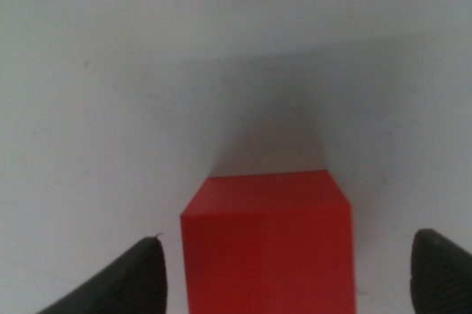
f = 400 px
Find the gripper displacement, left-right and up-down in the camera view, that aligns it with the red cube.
Adjust 6 millimeters to the left and 12 millimeters up.
